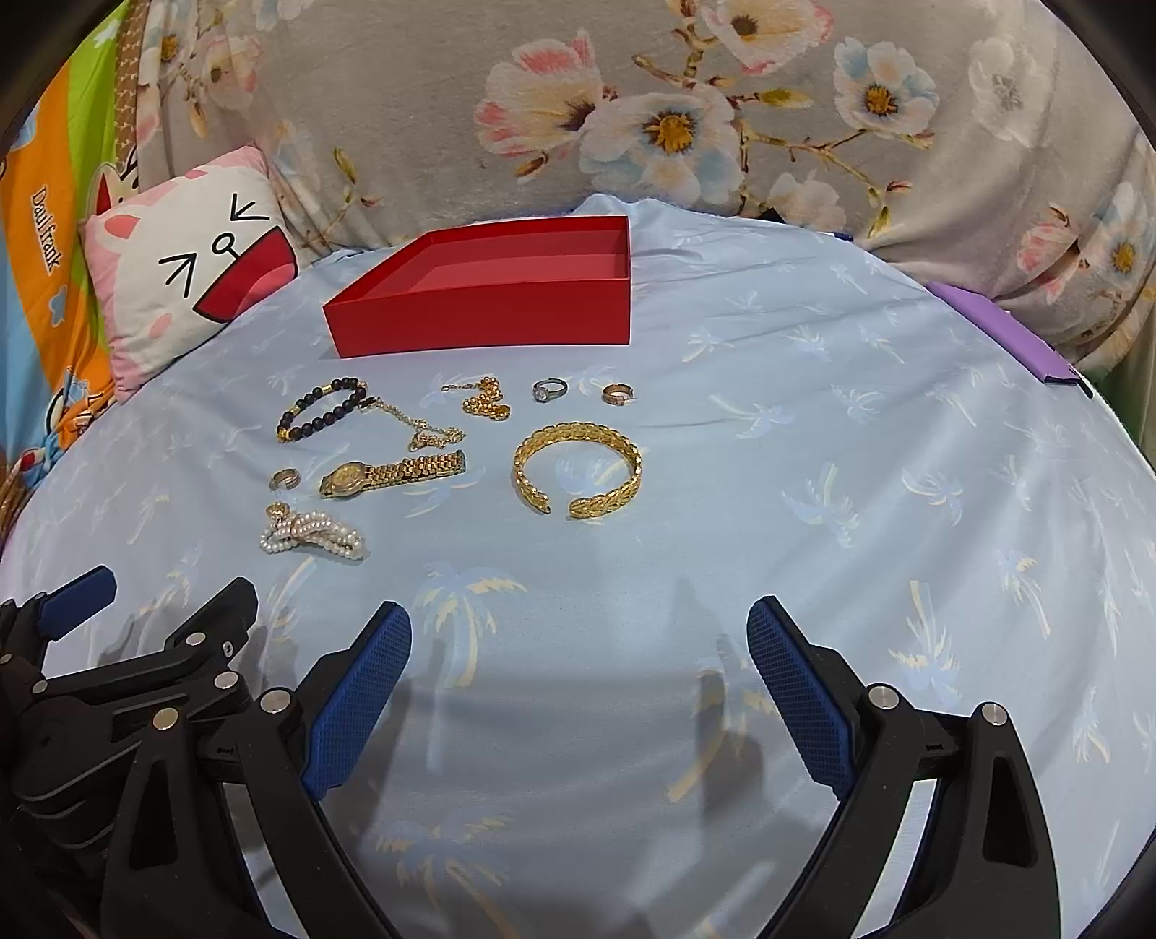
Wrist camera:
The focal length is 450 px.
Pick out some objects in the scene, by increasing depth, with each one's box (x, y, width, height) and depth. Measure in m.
pearl bracelet: [259, 502, 105, 58], 0.175 m
gold chain: [513, 422, 129, 97], 0.190 m
gold wristwatch: [320, 450, 146, 48], 0.205 m
ring: [269, 468, 32, 22], 0.214 m
gold chain: [358, 398, 108, 53], 0.239 m
dark beaded bracelet: [277, 377, 91, 66], 0.242 m
gold chain: [441, 376, 70, 45], 0.253 m
ring: [533, 378, 35, 25], 0.255 m
ring: [601, 384, 34, 22], 0.258 m
red box: [324, 216, 307, 142], 0.311 m

